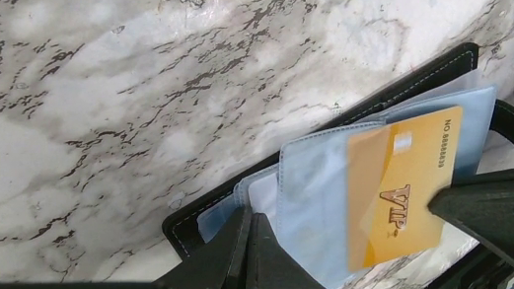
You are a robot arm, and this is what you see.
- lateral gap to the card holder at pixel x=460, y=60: Right by 9.5 cm.
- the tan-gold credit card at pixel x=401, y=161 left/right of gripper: Right.
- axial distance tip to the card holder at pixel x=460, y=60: 6.9 cm.
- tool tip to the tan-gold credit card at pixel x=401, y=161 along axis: 3.3 cm.
